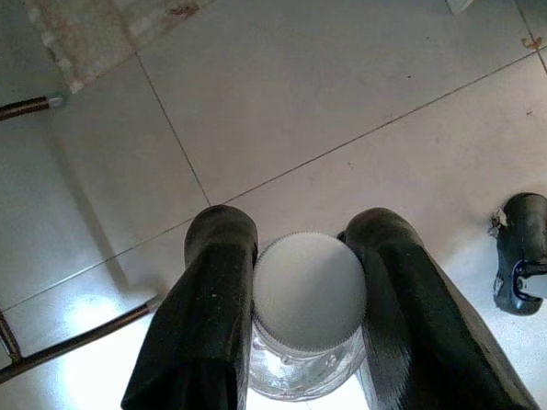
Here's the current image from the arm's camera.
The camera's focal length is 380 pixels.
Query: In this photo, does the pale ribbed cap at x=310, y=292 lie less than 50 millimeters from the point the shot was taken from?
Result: No.
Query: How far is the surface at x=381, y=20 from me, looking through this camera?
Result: 592 millimeters.
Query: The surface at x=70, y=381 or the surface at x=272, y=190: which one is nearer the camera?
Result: The surface at x=272, y=190.
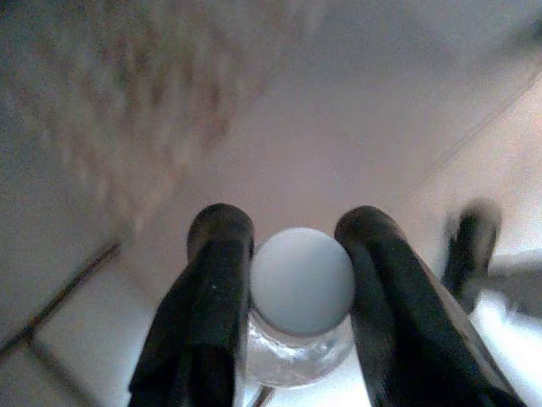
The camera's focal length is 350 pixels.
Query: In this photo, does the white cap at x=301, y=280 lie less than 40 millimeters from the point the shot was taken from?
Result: No.
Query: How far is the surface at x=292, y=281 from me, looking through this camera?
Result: 80 millimeters.
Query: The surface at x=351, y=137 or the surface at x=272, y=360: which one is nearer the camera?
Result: The surface at x=272, y=360.
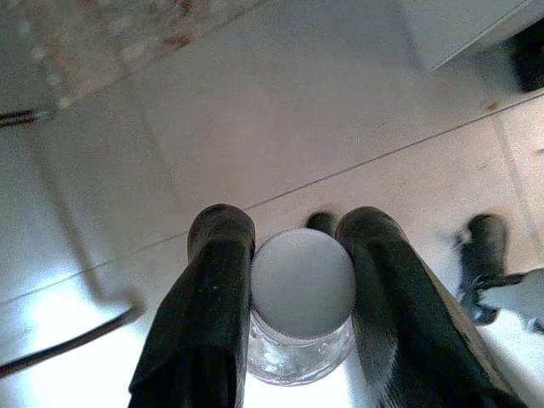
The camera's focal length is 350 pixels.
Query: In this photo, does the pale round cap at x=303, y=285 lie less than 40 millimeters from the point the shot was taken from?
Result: No.
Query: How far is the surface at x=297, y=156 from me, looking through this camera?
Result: 639 millimeters.
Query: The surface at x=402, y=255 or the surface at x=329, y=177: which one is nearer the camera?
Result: The surface at x=402, y=255.
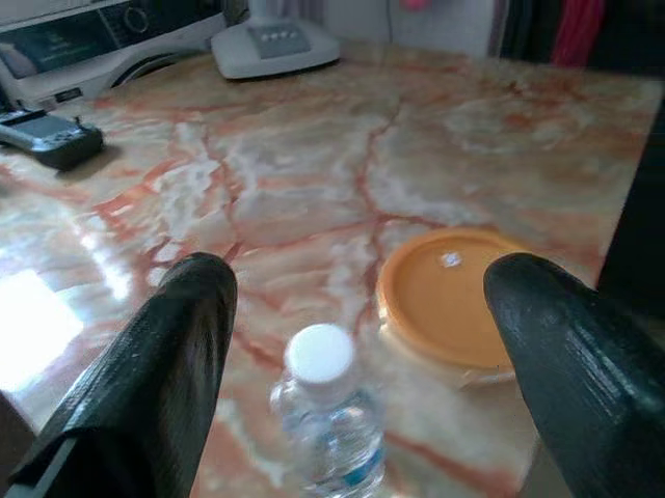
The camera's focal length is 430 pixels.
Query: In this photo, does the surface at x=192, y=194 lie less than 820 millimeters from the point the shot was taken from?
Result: Yes.
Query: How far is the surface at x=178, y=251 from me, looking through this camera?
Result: 427 millimeters.
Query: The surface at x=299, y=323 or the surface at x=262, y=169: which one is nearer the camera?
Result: The surface at x=299, y=323.
